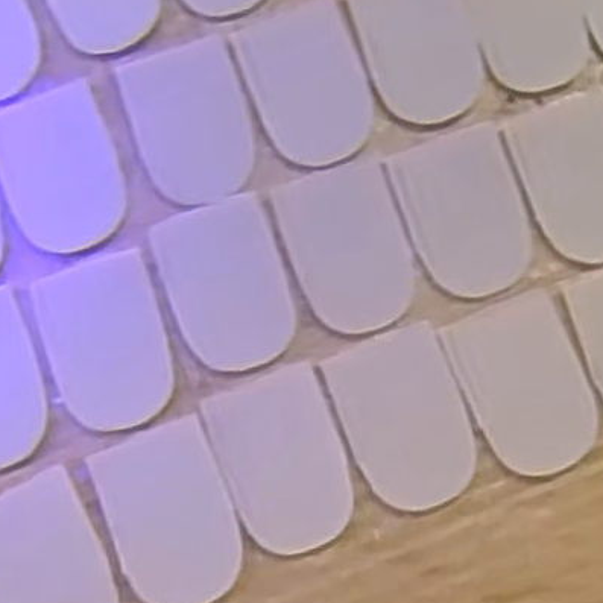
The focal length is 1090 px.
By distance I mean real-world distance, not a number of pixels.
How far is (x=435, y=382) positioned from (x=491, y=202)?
5.4 cm

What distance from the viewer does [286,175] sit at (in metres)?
0.311

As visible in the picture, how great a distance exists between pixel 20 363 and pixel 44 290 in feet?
0.069

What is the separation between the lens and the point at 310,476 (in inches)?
11.66

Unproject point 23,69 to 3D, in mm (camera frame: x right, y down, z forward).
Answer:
(-81, -68, 318)

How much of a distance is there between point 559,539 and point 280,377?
87 mm

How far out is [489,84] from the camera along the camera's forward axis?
0.315 meters

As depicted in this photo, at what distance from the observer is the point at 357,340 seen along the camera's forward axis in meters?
0.303

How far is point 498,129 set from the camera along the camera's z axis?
0.311 metres

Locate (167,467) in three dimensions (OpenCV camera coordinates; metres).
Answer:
(-0.036, 0.044, 0.298)

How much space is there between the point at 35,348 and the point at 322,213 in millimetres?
88

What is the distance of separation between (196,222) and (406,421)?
0.264 ft

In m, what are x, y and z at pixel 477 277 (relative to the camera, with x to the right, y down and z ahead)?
(0.050, -0.007, 0.305)

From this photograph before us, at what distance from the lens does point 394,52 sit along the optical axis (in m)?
0.315

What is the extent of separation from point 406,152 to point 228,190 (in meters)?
0.052

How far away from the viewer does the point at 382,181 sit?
1.018 feet

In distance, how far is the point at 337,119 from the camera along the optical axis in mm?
313

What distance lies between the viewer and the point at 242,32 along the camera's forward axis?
31.8 centimetres
